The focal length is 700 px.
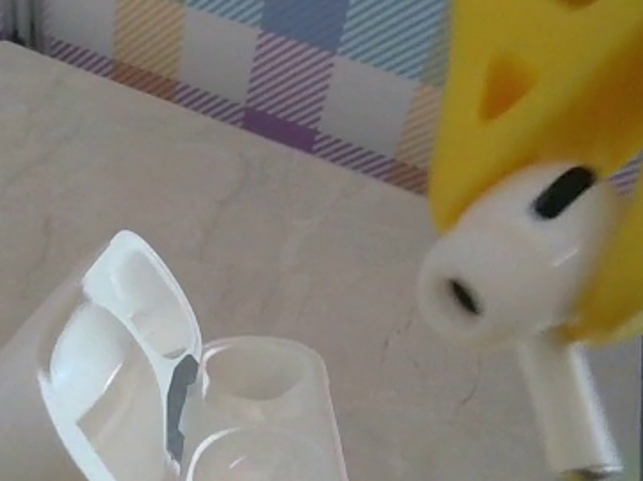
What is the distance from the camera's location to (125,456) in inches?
2.59

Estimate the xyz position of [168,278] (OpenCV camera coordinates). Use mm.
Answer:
(-24, 6, 106)

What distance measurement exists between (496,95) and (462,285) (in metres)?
0.020

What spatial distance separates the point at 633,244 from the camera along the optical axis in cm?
6.4

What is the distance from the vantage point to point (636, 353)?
1.860 ft

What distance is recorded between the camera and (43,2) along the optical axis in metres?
0.811

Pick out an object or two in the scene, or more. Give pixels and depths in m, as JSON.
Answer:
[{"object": "lid", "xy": [88, 394], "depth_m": 0.068}]

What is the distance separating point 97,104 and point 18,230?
8.72 inches

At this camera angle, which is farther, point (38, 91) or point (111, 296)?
point (38, 91)

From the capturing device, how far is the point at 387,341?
0.512m

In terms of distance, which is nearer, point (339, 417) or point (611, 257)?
point (611, 257)

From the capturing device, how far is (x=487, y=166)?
70mm

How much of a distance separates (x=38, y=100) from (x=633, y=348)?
582 mm

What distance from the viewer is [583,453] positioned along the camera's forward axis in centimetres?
6.9

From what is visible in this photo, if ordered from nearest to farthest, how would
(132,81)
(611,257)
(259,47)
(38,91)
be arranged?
(611,257) < (38,91) < (259,47) < (132,81)

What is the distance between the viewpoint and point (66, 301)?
0.236 ft

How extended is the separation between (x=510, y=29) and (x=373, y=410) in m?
0.406

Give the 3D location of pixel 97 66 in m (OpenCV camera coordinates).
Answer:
(-0.273, -0.211, 0.835)
